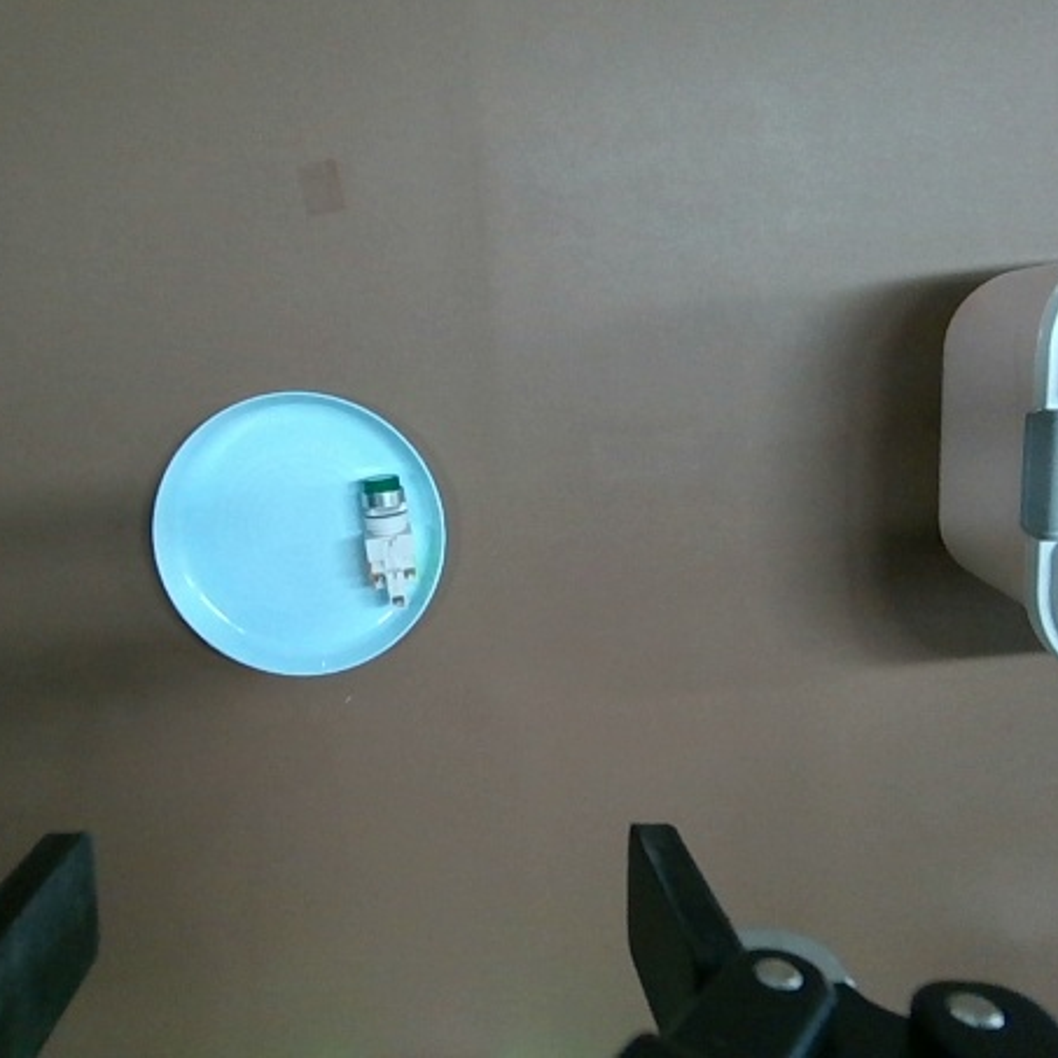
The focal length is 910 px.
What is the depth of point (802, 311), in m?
0.567
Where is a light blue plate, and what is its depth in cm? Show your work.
Pixel: (258, 526)
Endpoints: (152, 533), (444, 533)
Apparent span = 444 - 152 = 292 px
Actual span ≈ 18.6 cm
Distance from the camera = focal length · actual span / apparent span = 910 · 18.6 / 292 = 58.0 cm
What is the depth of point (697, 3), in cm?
53.0
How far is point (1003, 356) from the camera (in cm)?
48.4
